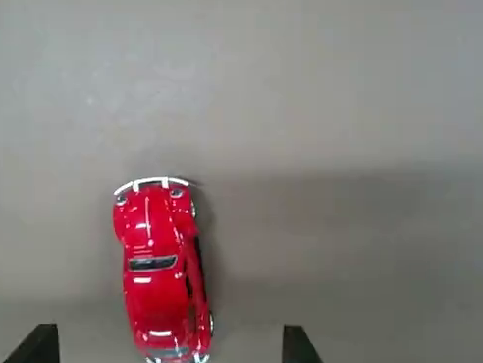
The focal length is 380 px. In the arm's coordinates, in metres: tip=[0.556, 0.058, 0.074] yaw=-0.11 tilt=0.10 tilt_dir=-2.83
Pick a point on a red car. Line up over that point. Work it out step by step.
Red car: pixel (170, 317)
Going straight down, the gripper lands at: (185, 292)
Gap right in the image ≈ -0.009 m
Gap up in the image ≈ -0.013 m
Image right, in the arm's axes = (cos(yaw), sin(yaw)) = (cos(-0.11), sin(-0.11)) = (0.994, -0.110)
Image up, in the arm's axes = (-sin(yaw), cos(yaw)) = (0.110, 0.994)
Move = gap right × image right + gap up × image up = -0.009 × (0.994, -0.110) + (-0.013) × (0.110, 0.994) = (-0.010, -0.012) m
Goal = tip + move = (0.556, 0.058) + (-0.010, -0.012) = (0.546, 0.046) m
Length of the move = √((-0.010)² + (-0.012)²) = 0.016 m
Lined up before moving (within 0.02 m)? 0.016 < 0.02, so yes
